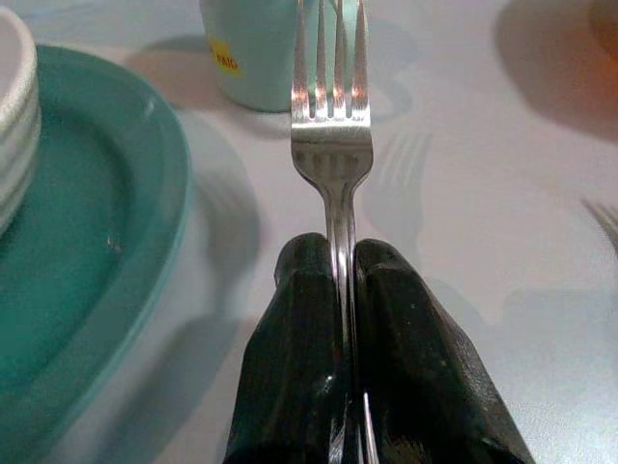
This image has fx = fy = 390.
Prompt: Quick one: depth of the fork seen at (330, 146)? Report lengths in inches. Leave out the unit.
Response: 4.5

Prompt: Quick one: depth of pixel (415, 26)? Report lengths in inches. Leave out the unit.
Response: 10.2

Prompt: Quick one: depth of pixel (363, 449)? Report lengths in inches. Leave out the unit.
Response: 2.8

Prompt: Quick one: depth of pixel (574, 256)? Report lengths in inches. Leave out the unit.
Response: 6.0

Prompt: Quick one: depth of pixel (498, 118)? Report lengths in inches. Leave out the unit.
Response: 8.0

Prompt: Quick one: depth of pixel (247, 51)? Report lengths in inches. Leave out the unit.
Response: 6.7

